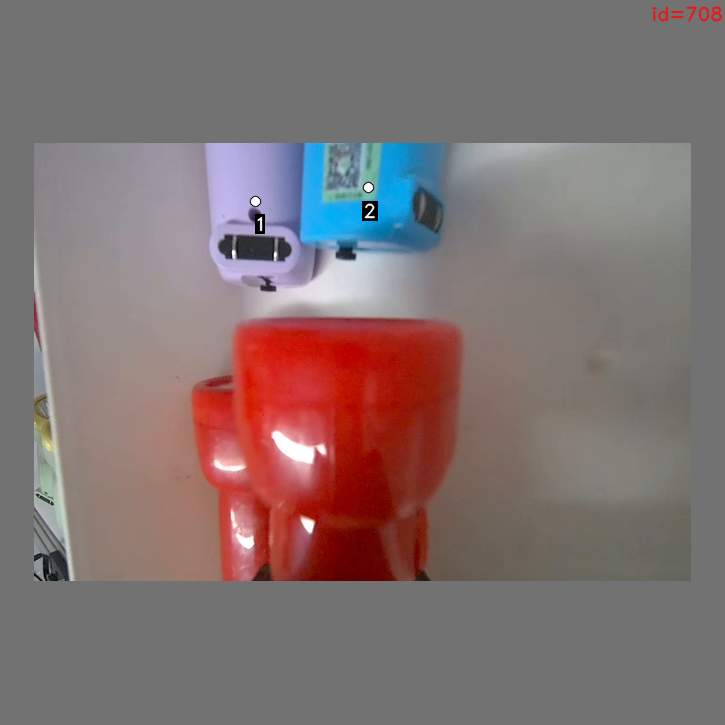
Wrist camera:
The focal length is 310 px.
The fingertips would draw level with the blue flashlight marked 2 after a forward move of 2.4 centimeters.
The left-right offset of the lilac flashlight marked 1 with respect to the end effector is 2.7 centimeters to the left.
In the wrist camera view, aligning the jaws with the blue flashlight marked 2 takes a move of 0.6 centimeters to the right and 9.8 centimeters up.
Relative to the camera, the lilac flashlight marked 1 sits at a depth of 9.5 centimeters.
